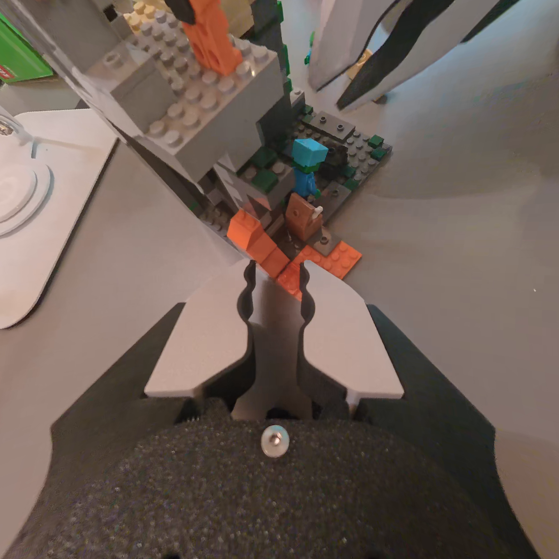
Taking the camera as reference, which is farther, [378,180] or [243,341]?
[378,180]

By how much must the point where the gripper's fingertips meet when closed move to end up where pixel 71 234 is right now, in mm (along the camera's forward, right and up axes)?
(56, -176, 29)

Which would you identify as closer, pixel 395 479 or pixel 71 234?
pixel 395 479

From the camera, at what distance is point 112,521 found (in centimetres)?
3.9

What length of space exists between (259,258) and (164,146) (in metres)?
0.075

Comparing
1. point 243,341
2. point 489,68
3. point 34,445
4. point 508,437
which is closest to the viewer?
point 243,341

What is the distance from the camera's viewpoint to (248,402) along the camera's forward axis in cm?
13.5

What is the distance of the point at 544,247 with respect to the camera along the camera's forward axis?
0.133 meters

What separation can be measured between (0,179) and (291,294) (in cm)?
29.8

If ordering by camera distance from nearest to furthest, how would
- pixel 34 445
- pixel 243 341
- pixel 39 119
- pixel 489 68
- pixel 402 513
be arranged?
pixel 402 513
pixel 243 341
pixel 34 445
pixel 489 68
pixel 39 119

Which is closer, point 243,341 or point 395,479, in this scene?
point 395,479

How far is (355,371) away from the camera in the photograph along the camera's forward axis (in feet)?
0.224

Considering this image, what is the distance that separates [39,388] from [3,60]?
38.0 cm

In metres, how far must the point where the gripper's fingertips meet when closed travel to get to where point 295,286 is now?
0.018

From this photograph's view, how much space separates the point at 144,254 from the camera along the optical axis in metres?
0.181

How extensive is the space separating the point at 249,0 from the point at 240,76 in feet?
0.187

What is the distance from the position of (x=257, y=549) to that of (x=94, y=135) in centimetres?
32.1

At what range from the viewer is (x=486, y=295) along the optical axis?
0.429ft

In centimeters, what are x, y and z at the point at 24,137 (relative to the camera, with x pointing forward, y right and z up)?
(23.6, -25.7, 14.3)

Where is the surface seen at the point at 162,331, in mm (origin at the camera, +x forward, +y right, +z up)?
(79, -39, -18)

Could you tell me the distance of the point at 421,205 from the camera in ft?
0.506

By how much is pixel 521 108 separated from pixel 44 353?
0.378 metres

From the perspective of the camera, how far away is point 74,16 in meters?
0.061

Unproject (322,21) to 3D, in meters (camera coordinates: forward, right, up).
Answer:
(0.094, 0.017, 0.104)

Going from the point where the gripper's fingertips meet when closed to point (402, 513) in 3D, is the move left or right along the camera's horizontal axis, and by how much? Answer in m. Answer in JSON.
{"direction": "right", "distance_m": 0.022}

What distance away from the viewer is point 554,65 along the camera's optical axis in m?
0.169

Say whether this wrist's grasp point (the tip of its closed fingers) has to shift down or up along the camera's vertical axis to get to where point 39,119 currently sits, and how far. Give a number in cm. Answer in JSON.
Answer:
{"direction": "up", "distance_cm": 16.5}
